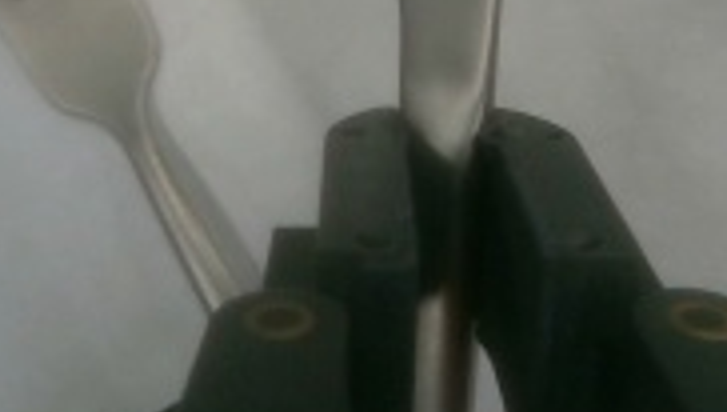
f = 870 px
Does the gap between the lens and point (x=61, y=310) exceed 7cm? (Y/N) Y
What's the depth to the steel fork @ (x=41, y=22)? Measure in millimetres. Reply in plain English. The distance between the lens and the steel fork @ (x=41, y=22) is 153mm.
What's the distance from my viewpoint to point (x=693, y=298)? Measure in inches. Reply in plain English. Seen from the camera, point (x=693, y=298) lies at a depth of 2.8in.
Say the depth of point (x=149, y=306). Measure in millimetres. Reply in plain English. In this image, the depth of point (x=149, y=306) is roughly 154mm.
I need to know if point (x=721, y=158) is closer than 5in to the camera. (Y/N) N
